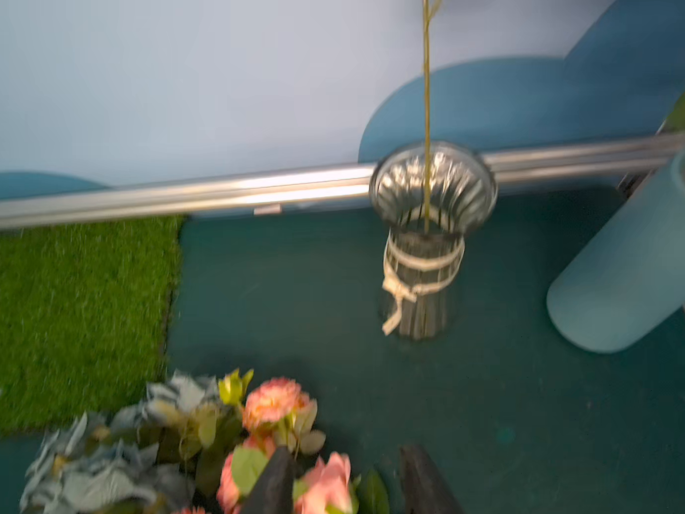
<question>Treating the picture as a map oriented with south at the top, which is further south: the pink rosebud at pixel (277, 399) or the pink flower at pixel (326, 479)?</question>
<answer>The pink rosebud</answer>
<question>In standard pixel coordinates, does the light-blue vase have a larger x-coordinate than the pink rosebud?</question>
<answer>Yes</answer>
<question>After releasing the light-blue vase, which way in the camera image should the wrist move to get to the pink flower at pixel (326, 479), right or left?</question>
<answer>Left</answer>
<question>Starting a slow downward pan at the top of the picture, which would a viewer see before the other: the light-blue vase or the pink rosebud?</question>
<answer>The light-blue vase</answer>
